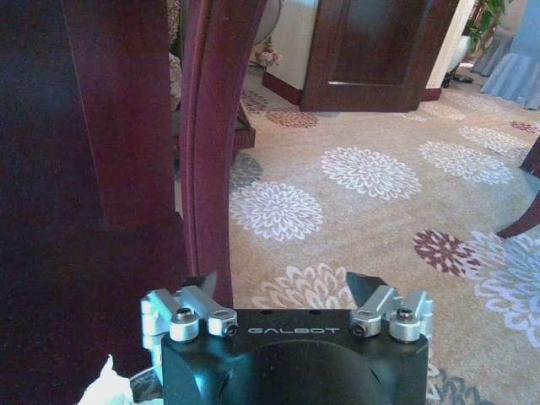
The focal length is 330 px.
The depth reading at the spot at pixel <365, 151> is 162 cm.
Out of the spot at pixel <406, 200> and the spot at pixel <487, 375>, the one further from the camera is the spot at pixel <406, 200>.
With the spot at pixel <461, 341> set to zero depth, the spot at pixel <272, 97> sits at 134 cm.
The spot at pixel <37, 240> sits 77 cm from the camera.
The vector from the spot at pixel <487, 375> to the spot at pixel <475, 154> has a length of 136 cm.
